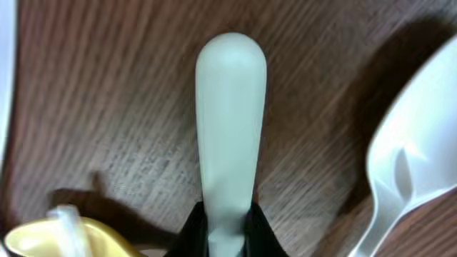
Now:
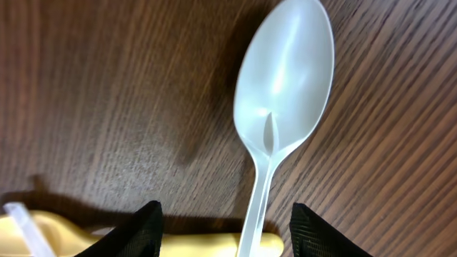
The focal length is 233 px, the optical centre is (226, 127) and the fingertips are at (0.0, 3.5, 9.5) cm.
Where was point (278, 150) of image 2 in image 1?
[412, 198]
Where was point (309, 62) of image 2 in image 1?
out of view
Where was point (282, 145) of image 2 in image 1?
[419, 192]
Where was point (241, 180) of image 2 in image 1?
[336, 221]
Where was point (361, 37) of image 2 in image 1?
out of view
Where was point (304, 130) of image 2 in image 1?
[447, 181]
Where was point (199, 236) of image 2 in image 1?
out of view
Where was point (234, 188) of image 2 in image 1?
[323, 229]
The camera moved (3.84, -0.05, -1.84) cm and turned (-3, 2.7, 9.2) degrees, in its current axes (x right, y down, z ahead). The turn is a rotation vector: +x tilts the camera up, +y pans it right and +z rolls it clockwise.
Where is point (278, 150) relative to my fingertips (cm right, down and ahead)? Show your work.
Match in image 1: (412, 198)
Lens distortion: small
With the camera's turn undone = (412, 198) rotated by (3, -2.7, -9.2) degrees = (400, 154)
Disparity in x = 400 - 278 = 122 px
Pixels from centre = 400 - 226 = 174 px
Depth = (focal length × move right - pixels from centre × move ahead) / disparity = (233 × 3.84 - 174 × (-1.84)) / 122 = (894.72 - (-320.16)) / 122 = 1214.88 / 122 = 10.0 cm
Right of the camera = (x - centre x) × depth / focal length = (278 - 226) × 10.0 / 233 = 2.2 cm
Down from the camera = (y - centre y) × depth / focal length = (150 - 127) × 10.0 / 233 = 1.0 cm
From the fingertips = (right, down, depth) - fingertips = (2.2, 1.0, 10.0) - (0.0, 3.5, 9.5) = (2.2, -2.5, 0.5) cm
Is that point where the fingertips would close? no
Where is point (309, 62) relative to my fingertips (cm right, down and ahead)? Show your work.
Match in image 1: out of view, so can't triangulate
Depth ≈ 8.7 cm
Right of the camera = (x - centre x) × depth / focal length = (309 - 226) × 8.7 / 233 = 3.1 cm
Down from the camera = (y - centre y) × depth / focal length = (62 - 127) × 8.7 / 233 = -2.4 cm
From the fingertips = (right, down, depth) - fingertips = (3.1, -2.4, 8.7) - (0.0, 3.5, 9.5) = (3.1, -5.9, -0.8) cm
Is that point where the fingertips would close? no
